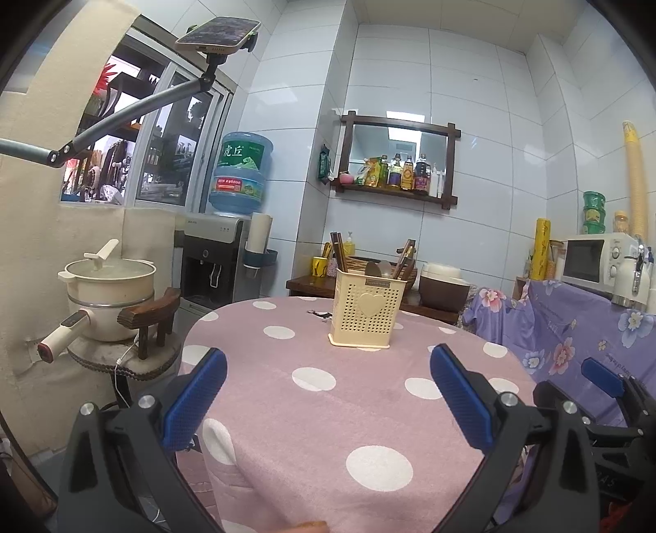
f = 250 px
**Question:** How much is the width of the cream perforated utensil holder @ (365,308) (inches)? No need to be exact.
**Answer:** 5 in

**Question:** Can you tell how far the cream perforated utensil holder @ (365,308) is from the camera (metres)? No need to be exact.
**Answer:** 0.50 m

